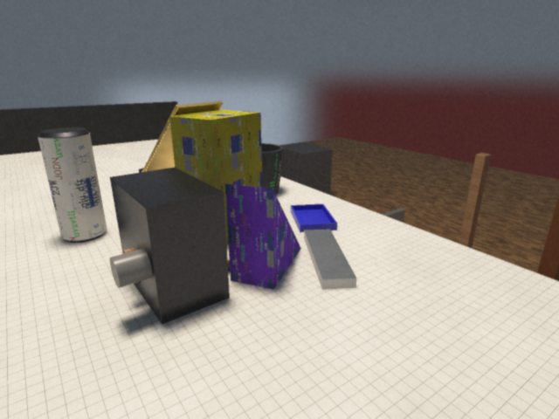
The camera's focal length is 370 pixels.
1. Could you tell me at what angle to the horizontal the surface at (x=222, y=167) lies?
Approximately 90°
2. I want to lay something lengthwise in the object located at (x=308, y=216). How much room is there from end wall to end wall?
Approximately 2.9 in
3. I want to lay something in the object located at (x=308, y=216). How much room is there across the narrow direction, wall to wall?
Approximately 1.8 in
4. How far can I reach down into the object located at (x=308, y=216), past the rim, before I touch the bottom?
Approximately 0.3 in
